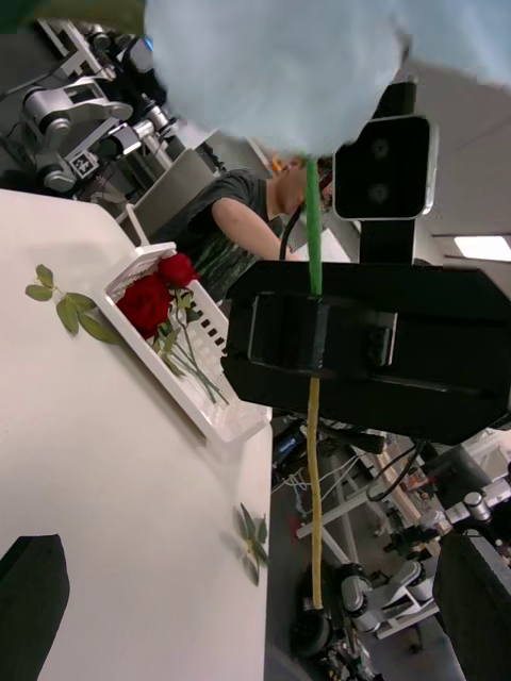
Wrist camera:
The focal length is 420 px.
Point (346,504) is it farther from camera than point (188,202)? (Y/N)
Y.

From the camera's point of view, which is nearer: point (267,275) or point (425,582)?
Point (267,275).

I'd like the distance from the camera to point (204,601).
0.49 m.

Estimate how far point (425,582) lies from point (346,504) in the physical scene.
0.74 m.

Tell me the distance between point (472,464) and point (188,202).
2.66 m.

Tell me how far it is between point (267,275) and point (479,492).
2.26 m.

